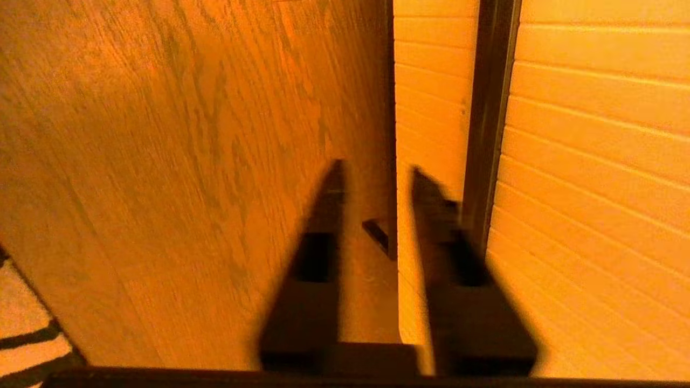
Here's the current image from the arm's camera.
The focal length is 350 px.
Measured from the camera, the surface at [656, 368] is 0.189 m away.
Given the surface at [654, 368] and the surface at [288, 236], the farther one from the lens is the surface at [288, 236].
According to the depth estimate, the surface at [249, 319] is 0.562 m from the camera.
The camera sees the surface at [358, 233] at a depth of 0.583 m.
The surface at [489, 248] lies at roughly 0.282 m from the camera.
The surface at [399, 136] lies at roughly 0.378 m from the camera.
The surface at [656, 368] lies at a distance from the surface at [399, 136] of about 0.272 m.
